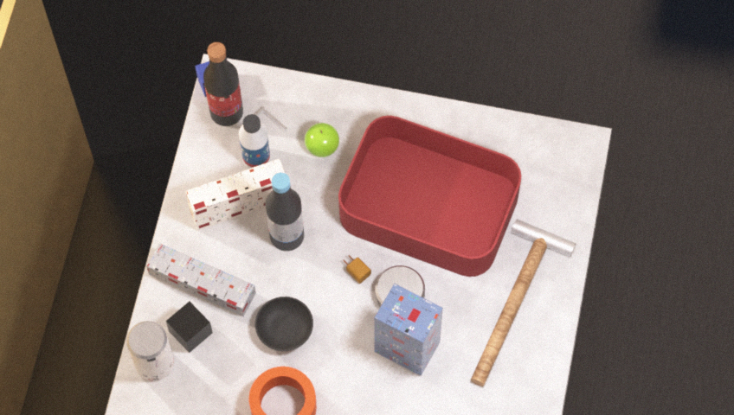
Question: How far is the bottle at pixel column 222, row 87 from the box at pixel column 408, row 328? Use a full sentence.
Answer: The vector from the bottle at pixel column 222, row 87 to the box at pixel column 408, row 328 has a length of 0.55 m.

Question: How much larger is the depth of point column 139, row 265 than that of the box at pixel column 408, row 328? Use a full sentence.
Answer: In this image, point column 139, row 265 is behind the box at pixel column 408, row 328 by roughly 0.89 m.

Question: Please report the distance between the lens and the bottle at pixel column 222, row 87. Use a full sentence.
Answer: The estimated depth of the bottle at pixel column 222, row 87 from the camera is 3.30 m.

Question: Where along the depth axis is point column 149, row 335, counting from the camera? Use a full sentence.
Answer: The distance from the camera to point column 149, row 335 is 3.15 m.

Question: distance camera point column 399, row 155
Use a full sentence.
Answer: The image puts point column 399, row 155 at a depth of 3.41 m.

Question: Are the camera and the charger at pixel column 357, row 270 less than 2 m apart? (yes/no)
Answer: No

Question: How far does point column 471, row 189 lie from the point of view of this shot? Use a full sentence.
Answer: The z-distance from the camera to point column 471, row 189 is 3.38 m.

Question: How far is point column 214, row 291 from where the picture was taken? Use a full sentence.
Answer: Measured from the camera, point column 214, row 291 is 3.27 m away.

